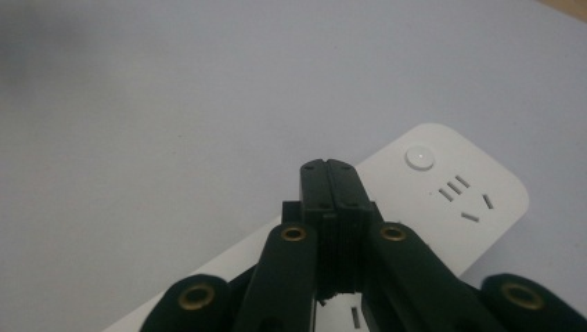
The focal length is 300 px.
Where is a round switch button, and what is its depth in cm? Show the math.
Location: (418, 155)
Edges: (406, 158), (434, 158)
Size in the image = 434 - 406 = 28 px
Real size: about 1.4 cm
Distance from the camera = focal length * real size / size in the image = 300 * 1.4 / 28 = 15.0 cm
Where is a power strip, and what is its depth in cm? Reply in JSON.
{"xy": [439, 186], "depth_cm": 14.6}
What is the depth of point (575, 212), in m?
0.173
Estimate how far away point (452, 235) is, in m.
0.131
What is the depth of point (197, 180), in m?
0.186
